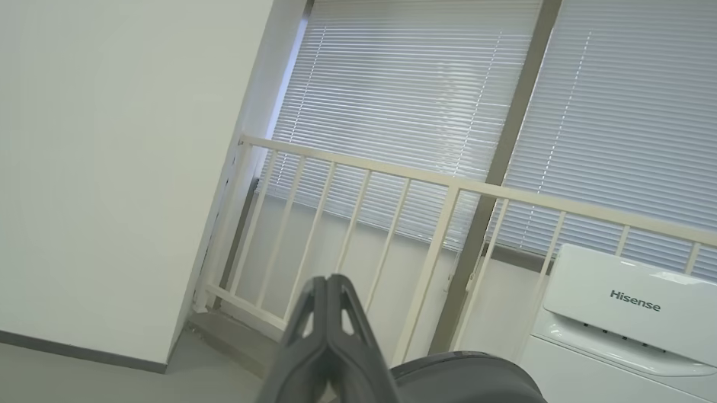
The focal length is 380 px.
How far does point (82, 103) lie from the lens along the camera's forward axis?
3.764ft

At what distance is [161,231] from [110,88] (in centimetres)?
49.7

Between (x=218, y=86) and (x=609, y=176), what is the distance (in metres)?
1.288

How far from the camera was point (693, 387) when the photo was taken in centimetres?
39.3

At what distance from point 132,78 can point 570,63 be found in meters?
1.427

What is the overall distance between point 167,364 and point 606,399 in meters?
1.355

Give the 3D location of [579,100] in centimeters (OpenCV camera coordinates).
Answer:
(69.9, -31.8, 122.1)

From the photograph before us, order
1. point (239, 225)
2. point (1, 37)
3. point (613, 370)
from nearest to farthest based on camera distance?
point (613, 370) → point (1, 37) → point (239, 225)

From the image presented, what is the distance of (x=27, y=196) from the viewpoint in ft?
3.662

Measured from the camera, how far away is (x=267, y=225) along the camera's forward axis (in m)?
1.529

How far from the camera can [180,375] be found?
1.253m

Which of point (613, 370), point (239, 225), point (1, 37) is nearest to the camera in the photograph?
point (613, 370)

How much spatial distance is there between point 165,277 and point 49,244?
1.258ft

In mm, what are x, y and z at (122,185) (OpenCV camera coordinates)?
(-797, -54, 1210)

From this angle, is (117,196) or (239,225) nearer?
(117,196)

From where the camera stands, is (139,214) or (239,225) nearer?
(139,214)

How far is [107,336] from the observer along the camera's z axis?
4.039ft

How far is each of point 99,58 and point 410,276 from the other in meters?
1.248

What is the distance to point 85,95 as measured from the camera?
114.8cm

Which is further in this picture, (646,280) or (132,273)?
(132,273)

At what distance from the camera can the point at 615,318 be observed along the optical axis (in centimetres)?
43.7

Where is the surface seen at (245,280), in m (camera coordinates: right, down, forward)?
(-0.478, 0.338, 1.543)

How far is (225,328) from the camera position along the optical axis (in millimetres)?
1507
